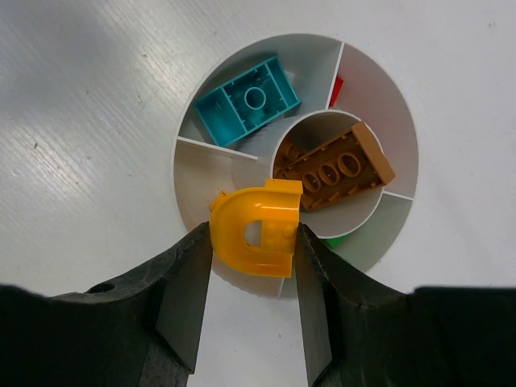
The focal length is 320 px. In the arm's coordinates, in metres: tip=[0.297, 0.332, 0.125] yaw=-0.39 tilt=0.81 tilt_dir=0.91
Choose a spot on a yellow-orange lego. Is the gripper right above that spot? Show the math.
Yellow-orange lego: at (256, 228)
Spot straight below the gripper: (253, 231)
Offset right in the image ≈ 0.003 m
Offset up in the image ≈ 0.001 m
Image right, in the arm's axes = (cos(yaw), sin(yaw)) = (cos(-0.39), sin(-0.39)) = (0.925, -0.380)
Image up, in the arm's axes = (-sin(yaw), cos(yaw)) = (0.380, 0.925)
Move = offset right × image right + offset up × image up = 0.003 × (0.925, -0.380) + 0.001 × (0.380, 0.925) = (0.003, 0.000) m
Goal = tip + move = (0.297, 0.332) + (0.003, 0.000) = (0.300, 0.332) m
Distance to move = √(0.003² + 0.000²) = 0.003 m
Lined up (within 0.02 m)? 0.003 < 0.02, so yes
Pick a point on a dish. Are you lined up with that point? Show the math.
Dish: at (379, 106)
Spot straight below the gripper: (253, 231)
Offset right in the image ≈ 0.085 m
Offset up in the image ≈ 0.066 m
Image right, in the arm's axes = (cos(yaw), sin(yaw)) = (cos(-0.39), sin(-0.39)) = (0.925, -0.380)
Image up, in the arm's axes = (-sin(yaw), cos(yaw)) = (0.380, 0.925)
Move = offset right × image right + offset up × image up = 0.085 × (0.925, -0.380) + 0.066 × (0.380, 0.925) = (0.104, 0.029) m
Goal = tip + move = (0.297, 0.332) + (0.104, 0.029) = (0.401, 0.361) m
Distance to move = √(0.104² + 0.029²) = 0.108 m
Lined up (within 0.02 m)? 0.108 ≥ 0.02, so no
